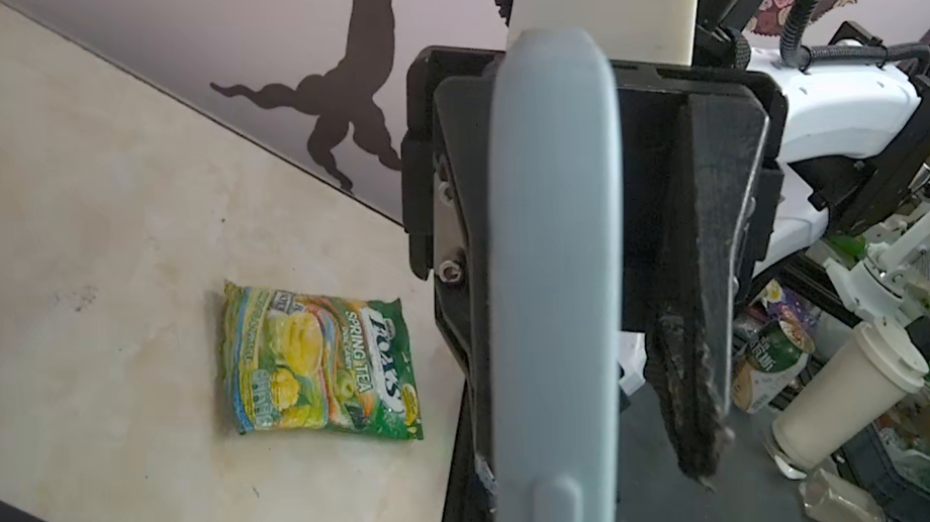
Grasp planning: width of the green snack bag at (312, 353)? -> about 10.1 centimeters
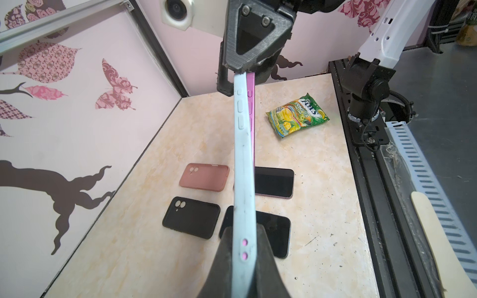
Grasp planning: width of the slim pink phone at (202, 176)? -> about 7.6 centimeters
